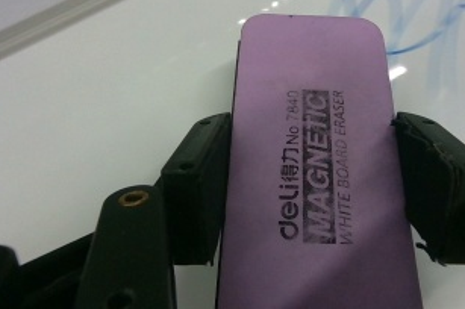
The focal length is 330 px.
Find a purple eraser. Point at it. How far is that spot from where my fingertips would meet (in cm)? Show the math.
Where the fingertips would meet: pixel (309, 149), depth ≈ 11.4 cm
Purple eraser: pixel (318, 244), depth ≈ 7.7 cm
Forward = object depth - fingertip depth = 7.7 - 11.4 = -3.7 cm
Right of the fingertips ≈ -0.1 cm
Down from the fingertips ≈ 2.0 cm
Total distance = √(forward² + right² + down²) = √((-3.7)² + (-0.1)² + 2.0²) = 4.2 cm
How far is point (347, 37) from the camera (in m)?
0.103
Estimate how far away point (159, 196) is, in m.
0.066
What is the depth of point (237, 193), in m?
0.082
